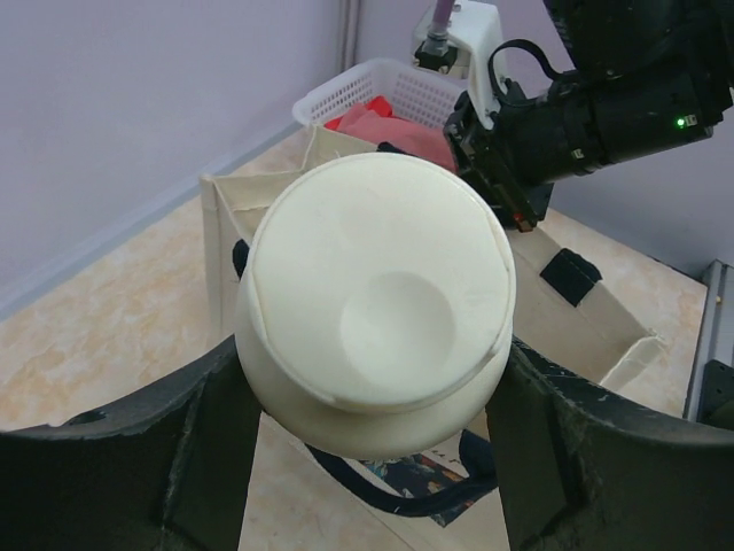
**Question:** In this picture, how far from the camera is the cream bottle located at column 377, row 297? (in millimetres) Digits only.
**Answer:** 86

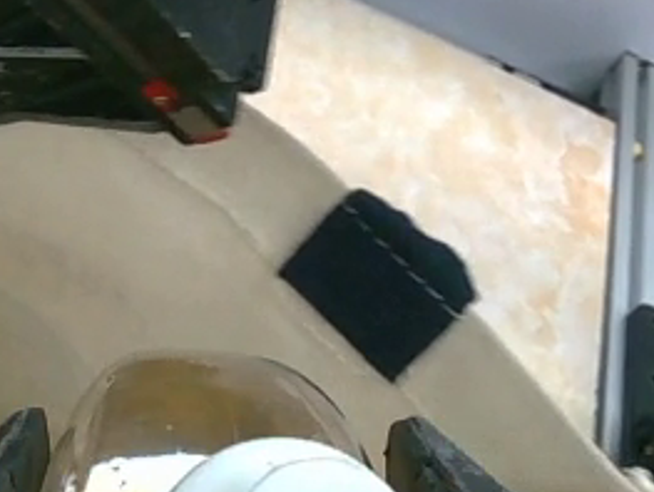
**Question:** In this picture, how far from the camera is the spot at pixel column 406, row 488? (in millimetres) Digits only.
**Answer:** 129

